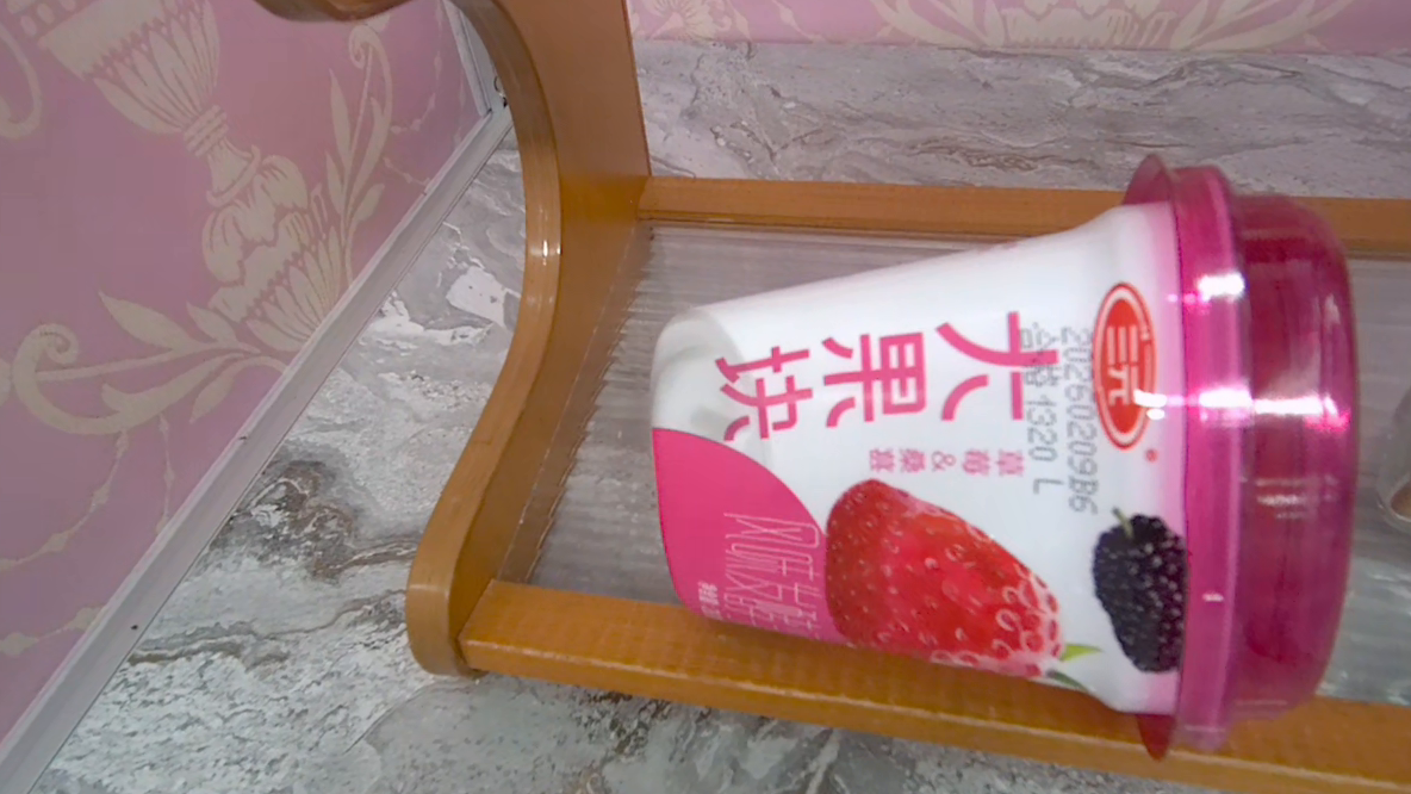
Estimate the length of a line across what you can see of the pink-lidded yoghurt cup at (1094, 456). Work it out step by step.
Real size ≈ 11.3 cm
Opposite edges: (654, 456), (1355, 456)
Size in the image = 1355 - 654 = 701 px
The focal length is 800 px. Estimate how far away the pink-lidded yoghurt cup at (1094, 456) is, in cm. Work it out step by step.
Depth = focal length * real size / size in the image = 800 * 11.3 / 701 = 12.9 cm
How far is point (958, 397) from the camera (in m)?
0.13
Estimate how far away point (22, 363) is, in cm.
25.5
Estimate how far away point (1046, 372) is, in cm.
12.8
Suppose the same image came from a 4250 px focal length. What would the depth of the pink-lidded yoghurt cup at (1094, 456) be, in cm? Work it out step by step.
Depth = focal length * real size / size in the image = 4250 * 11.3 / 701 = 68.5 cm
